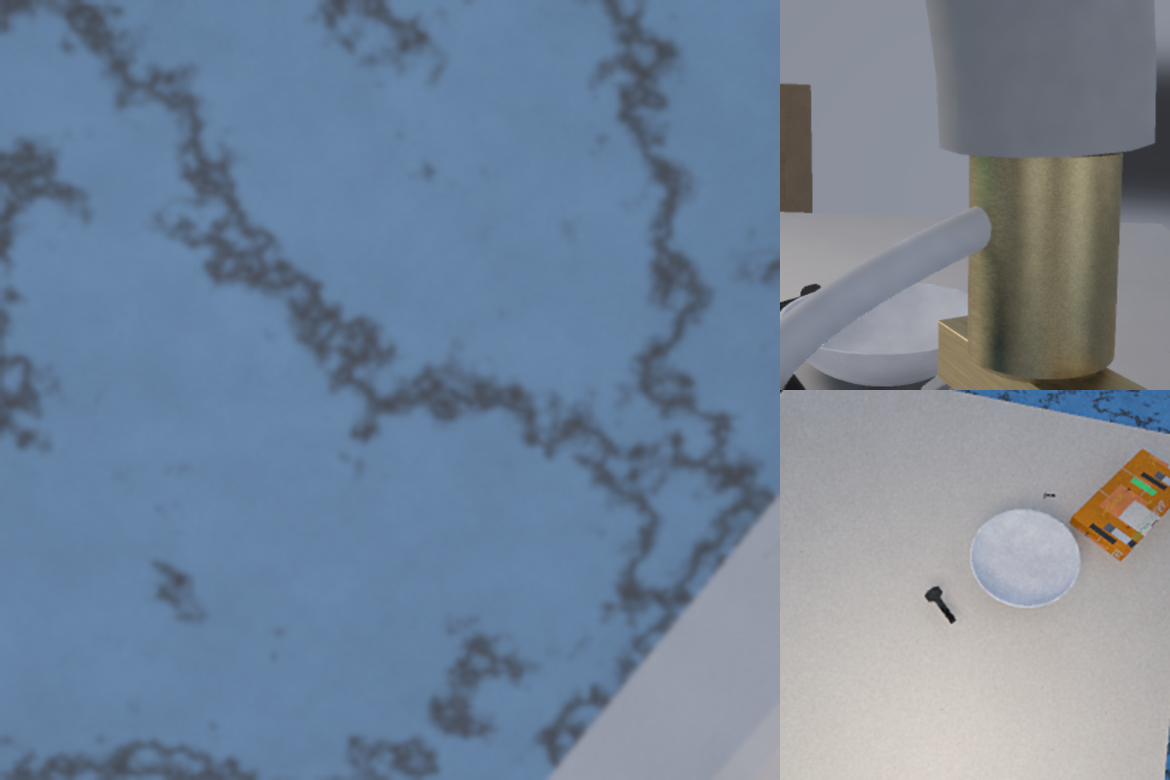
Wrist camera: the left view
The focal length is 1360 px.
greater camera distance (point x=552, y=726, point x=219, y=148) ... point x=552, y=726
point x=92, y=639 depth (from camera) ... 1.178 m
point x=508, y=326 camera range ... 1.084 m
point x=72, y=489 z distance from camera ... 1.127 m
